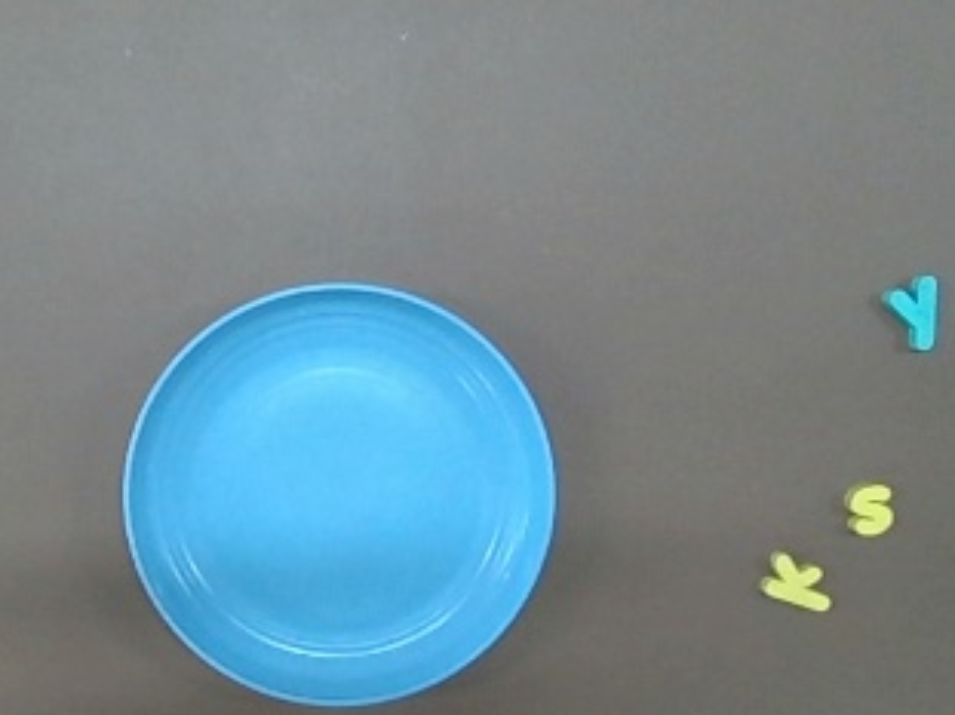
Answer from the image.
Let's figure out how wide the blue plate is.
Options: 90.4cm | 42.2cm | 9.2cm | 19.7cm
19.7cm
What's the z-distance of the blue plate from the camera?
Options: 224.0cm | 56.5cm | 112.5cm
56.5cm
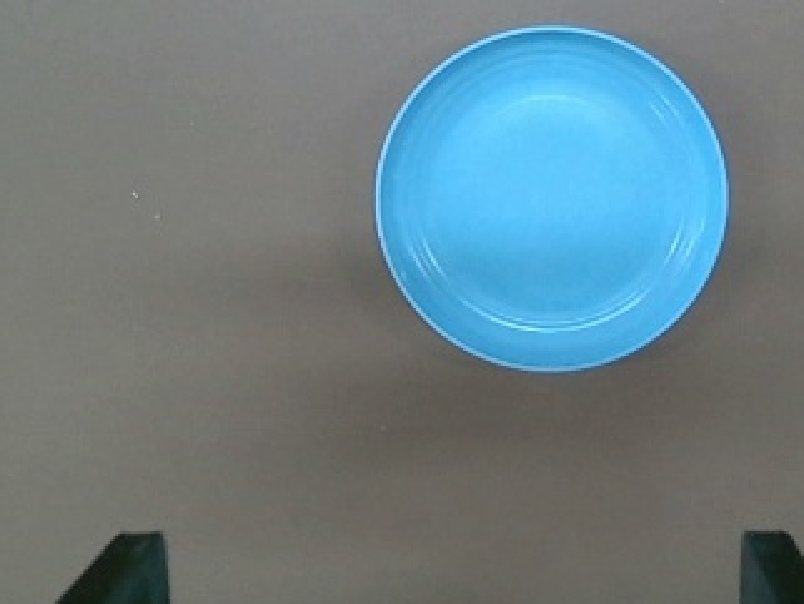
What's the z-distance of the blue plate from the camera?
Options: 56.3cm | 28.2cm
56.3cm
